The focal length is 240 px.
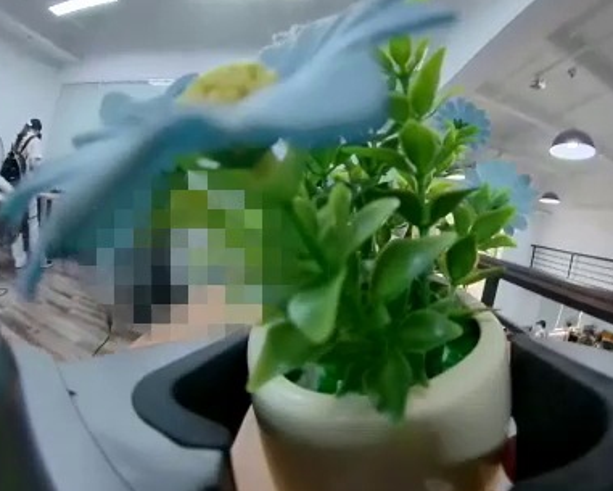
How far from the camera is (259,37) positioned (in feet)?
8.785

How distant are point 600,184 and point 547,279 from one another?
21.710ft

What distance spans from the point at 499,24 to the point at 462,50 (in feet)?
1.514

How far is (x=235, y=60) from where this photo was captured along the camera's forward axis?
2.803 meters

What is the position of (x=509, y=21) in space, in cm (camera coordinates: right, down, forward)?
(89.6, -110.3, 60.9)

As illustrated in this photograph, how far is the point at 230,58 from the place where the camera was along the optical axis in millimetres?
2797

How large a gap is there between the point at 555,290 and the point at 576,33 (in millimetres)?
3131

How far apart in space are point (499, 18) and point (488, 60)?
274 millimetres

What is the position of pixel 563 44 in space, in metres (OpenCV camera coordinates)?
(2.728, -2.317, 1.162)

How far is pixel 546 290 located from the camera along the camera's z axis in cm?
55.1

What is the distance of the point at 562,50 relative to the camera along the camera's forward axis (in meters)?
1.261

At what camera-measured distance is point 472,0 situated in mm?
974

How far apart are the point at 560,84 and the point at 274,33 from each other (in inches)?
168.66

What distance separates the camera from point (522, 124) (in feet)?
10.653

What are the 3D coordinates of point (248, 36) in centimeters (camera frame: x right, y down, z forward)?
(-96.1, -269.3, 267.5)

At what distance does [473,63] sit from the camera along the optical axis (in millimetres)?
1018

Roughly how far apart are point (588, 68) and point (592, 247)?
490.4 centimetres

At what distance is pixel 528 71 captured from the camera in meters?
1.909
